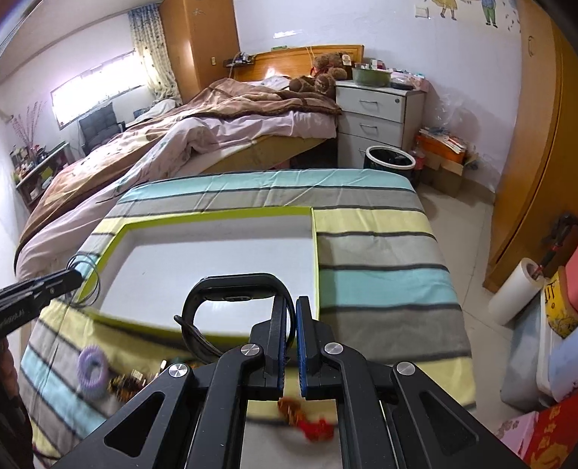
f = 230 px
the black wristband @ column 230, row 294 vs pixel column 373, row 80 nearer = black wristband @ column 230, row 294
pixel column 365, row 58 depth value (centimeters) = 118
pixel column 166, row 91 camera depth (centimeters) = 209
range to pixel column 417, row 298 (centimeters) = 19
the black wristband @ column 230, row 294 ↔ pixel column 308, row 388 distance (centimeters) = 8
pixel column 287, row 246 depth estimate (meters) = 0.26
